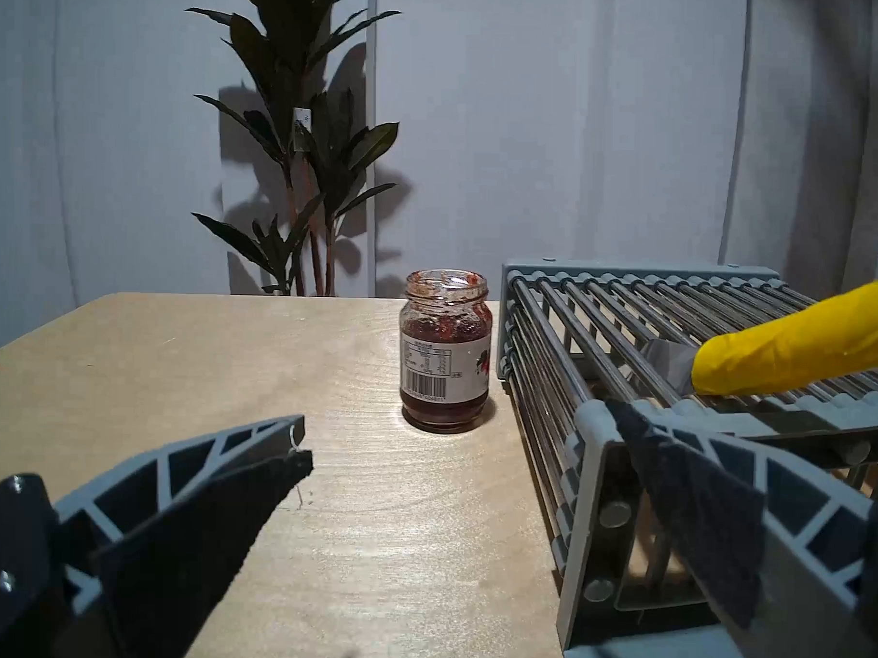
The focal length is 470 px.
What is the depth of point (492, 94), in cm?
169.6
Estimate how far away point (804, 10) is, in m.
1.663
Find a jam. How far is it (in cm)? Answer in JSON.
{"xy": [447, 318], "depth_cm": 27.6}
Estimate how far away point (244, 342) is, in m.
0.402
